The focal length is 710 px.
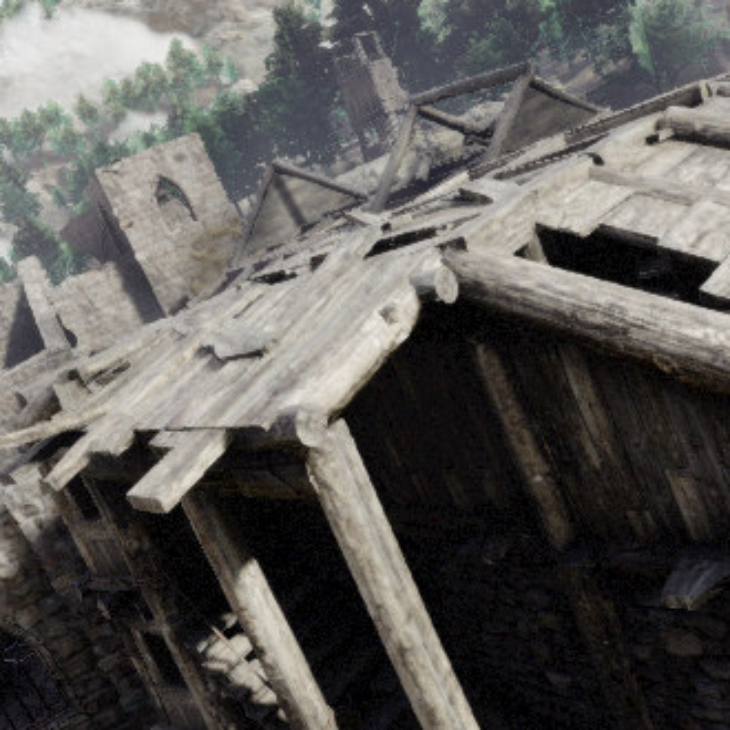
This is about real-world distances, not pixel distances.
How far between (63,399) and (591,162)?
667 cm

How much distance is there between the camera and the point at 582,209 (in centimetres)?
713

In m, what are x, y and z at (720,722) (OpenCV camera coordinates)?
(3.33, 3.36, 6.79)

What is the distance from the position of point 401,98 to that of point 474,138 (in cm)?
3142

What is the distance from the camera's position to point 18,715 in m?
17.7

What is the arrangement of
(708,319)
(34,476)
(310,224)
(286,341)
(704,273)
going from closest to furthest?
(708,319), (286,341), (704,273), (34,476), (310,224)

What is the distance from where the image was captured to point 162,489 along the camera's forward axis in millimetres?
5009

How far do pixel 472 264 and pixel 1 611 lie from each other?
12.8m

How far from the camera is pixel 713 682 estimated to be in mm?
6663

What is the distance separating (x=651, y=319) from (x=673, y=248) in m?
1.37

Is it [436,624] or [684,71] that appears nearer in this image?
[436,624]

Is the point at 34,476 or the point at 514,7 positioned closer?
the point at 34,476

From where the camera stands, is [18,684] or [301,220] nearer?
[18,684]

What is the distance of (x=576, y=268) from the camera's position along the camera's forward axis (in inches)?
636

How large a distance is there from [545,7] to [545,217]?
71802 millimetres

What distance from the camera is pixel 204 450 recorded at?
522cm

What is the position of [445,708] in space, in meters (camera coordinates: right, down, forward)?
(0.64, 2.77, 5.74)

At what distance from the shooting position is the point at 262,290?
8221 millimetres

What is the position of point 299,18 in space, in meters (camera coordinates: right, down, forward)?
(-5.94, -30.86, 62.69)

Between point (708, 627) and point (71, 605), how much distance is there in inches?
477

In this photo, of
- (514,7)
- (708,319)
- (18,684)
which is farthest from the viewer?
(514,7)

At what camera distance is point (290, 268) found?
908 cm

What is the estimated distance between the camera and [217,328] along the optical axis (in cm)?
771
